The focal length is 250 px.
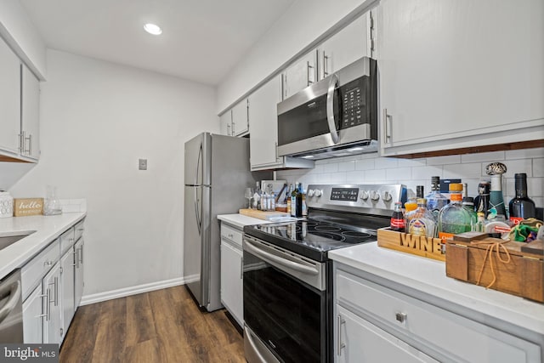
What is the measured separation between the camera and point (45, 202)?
2.32m

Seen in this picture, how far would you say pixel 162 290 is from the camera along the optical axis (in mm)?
2887

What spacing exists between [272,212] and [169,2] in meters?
1.80

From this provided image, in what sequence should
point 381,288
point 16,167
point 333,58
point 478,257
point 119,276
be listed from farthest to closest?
point 119,276
point 16,167
point 333,58
point 381,288
point 478,257

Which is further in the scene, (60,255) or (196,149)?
(196,149)

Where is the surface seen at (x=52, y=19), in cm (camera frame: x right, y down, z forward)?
(-176, -130, 204)

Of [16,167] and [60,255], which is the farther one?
[16,167]

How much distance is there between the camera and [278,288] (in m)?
1.40

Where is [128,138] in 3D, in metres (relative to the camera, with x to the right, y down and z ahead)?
(-1.58, -0.48, 2.81)

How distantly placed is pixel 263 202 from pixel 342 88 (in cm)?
129

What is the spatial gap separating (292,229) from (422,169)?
83cm

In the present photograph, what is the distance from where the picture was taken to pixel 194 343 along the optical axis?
1.92m

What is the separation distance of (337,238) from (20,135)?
2480 mm

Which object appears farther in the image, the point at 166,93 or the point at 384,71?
the point at 166,93

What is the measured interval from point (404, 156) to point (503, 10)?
69cm

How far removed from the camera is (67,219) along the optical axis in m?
2.03

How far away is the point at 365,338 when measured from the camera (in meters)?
0.97

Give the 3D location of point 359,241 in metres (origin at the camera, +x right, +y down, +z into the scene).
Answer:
(0.45, 0.31, 1.29)

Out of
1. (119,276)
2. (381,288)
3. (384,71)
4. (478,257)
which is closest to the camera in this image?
(478,257)

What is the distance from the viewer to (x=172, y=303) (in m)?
2.57

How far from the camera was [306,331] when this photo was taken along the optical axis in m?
1.18

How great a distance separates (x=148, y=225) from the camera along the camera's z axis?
2883 millimetres

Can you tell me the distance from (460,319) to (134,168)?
2995 mm
